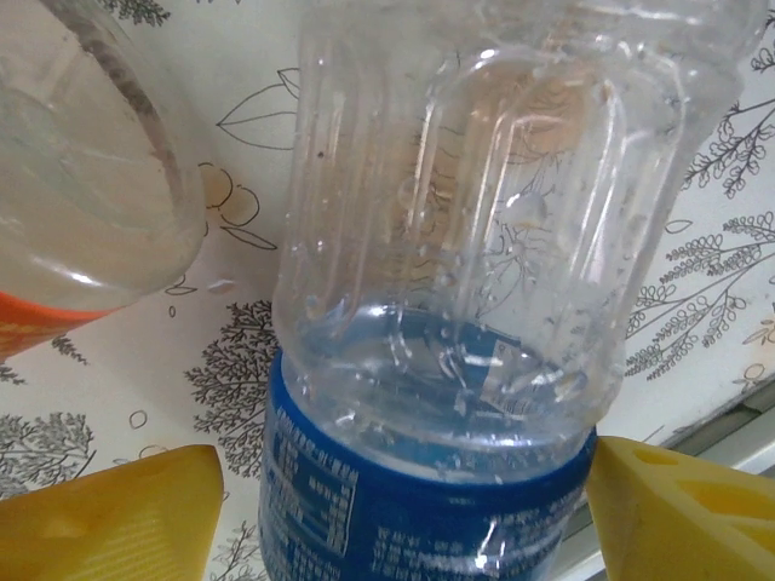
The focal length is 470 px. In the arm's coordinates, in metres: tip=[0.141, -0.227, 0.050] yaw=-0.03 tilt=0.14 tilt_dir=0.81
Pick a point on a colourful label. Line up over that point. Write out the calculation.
Colourful label: pixel (28, 323)
Where the gripper would land: (400, 463)
Gap right in the picture ≈ -0.050 m
Gap up in the picture ≈ 0.041 m
Picture right, in the arm's axes = (cos(yaw), sin(yaw)) = (cos(-0.03), sin(-0.03)) = (1.000, -0.030)
Picture up, in the arm's axes = (-sin(yaw), cos(yaw)) = (0.030, 1.000)
Move = gap right · picture right + gap up · picture up = -0.050 · (1.000, -0.030) + 0.041 · (0.030, 1.000) = (-0.049, 0.043) m
New position = tip + move = (0.141, -0.227) + (-0.049, 0.043) = (0.092, -0.184) m
Distance to move = √((-0.049)² + 0.043²) = 0.065 m
Lined up before the move (within 0.02 m)? 0.065 ≥ 0.02, so no
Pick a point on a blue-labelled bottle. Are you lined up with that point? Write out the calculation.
Blue-labelled bottle: pixel (493, 154)
Where the gripper would land: (400, 463)
Gap right in the picture ≈ 0.025 m
Gap up in the picture ≈ 0.057 m
Picture right, in the arm's axes = (cos(yaw), sin(yaw)) = (cos(-0.03), sin(-0.03)) = (1.000, -0.030)
Picture up, in the arm's axes = (-sin(yaw), cos(yaw)) = (0.030, 1.000)
Move = gap right · picture right + gap up · picture up = 0.025 · (1.000, -0.030) + 0.057 · (0.030, 1.000) = (0.027, 0.056) m
New position = tip + move = (0.141, -0.227) + (0.027, 0.056) = (0.168, -0.171) m
Distance to move = √(0.027² + 0.056²) = 0.062 m
Lined up (within 0.02 m)? 0.062 ≥ 0.02, so no
